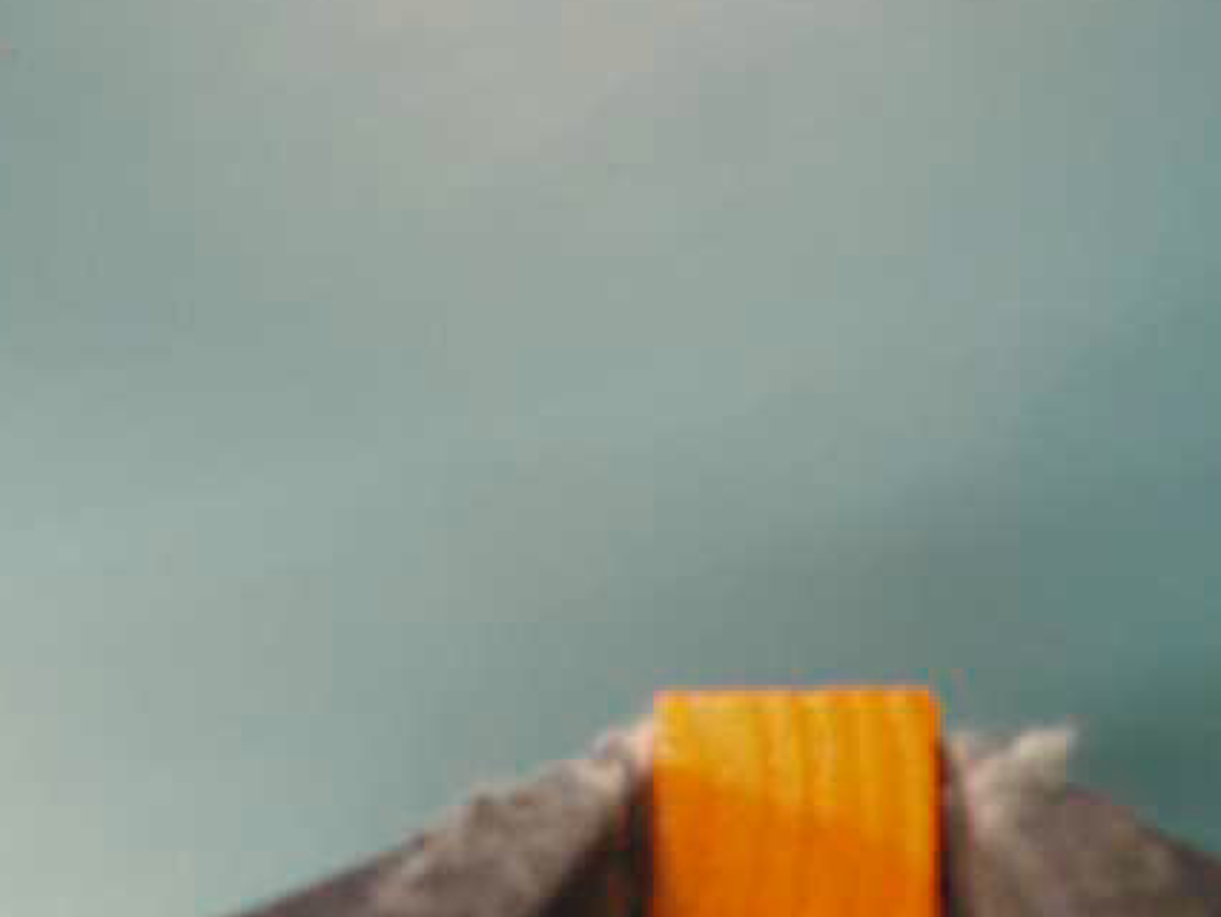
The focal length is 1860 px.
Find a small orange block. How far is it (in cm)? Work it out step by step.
Location: (795, 846)
Edge pixels: (652, 855), (941, 855)
Apparent size = 941 - 652 = 289 px
True size ~ 2.1 cm
Depth = focal length * true size / apparent size = 1860 * 2.1 / 289 = 13.5 cm
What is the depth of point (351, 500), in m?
0.174
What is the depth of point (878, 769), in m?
0.139
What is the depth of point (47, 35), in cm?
19.0
